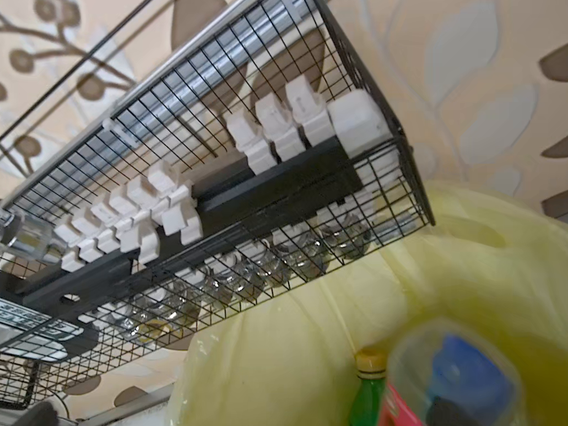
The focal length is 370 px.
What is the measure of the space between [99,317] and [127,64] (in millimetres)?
190

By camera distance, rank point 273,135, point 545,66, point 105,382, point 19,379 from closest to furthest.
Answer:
point 273,135, point 19,379, point 545,66, point 105,382

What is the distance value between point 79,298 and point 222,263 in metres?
0.10

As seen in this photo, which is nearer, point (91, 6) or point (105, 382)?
point (91, 6)

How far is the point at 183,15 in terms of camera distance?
27.6 centimetres

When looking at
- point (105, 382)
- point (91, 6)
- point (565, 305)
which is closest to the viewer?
point (565, 305)

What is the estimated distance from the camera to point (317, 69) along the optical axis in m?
0.31

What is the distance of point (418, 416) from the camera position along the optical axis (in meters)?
0.30

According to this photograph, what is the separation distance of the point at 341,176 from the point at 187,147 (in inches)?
7.95

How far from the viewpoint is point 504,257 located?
10.17 inches

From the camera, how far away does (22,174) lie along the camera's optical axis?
1.121ft

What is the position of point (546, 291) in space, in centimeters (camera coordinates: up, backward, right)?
(-4.5, -24.7, 15.9)

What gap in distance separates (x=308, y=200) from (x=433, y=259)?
6.32 inches

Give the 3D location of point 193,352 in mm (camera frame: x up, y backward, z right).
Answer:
(-99, -274, -69)

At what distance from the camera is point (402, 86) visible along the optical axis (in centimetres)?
35.0

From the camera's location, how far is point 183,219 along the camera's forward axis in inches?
6.83

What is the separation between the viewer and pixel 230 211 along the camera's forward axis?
18.4 cm

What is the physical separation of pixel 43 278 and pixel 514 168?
0.47 metres

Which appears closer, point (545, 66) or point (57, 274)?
point (57, 274)

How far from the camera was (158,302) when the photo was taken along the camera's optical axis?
0.811ft

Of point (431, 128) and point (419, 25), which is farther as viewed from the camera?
point (431, 128)

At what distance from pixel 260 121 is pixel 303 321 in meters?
0.23

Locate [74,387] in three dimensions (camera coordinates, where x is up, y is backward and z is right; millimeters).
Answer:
(-307, -657, -396)
